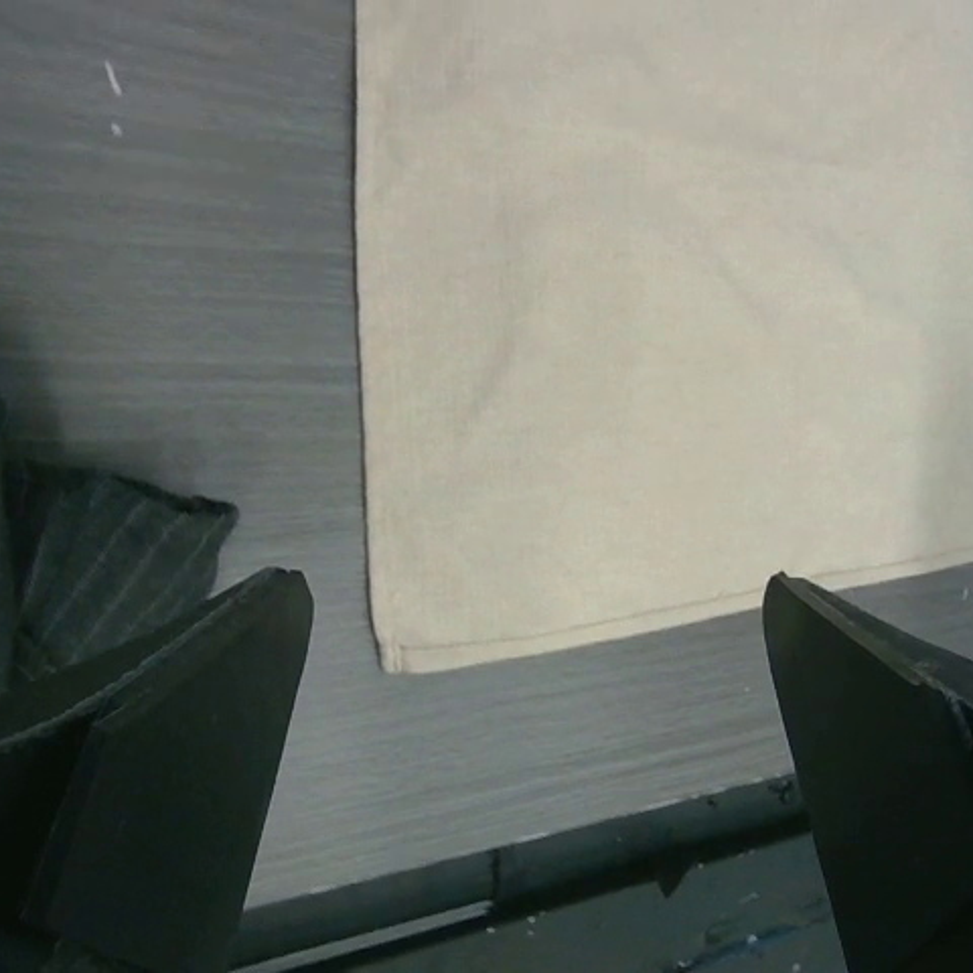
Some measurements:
For alignment with the cloth seen at 706,264, the direction of travel is right.
Along the tool axis, the cloth seen at 706,264 sits beyond the tool tip by 27 cm.
